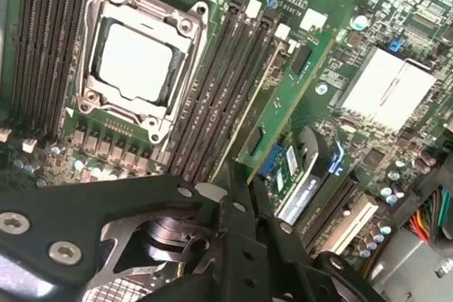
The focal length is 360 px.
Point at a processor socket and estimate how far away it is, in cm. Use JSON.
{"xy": [142, 50], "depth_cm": 23.4}
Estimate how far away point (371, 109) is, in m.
0.236
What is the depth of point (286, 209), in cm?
21.3
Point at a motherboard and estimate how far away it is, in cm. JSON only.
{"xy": [338, 91], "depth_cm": 24.3}
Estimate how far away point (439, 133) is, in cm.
25.0
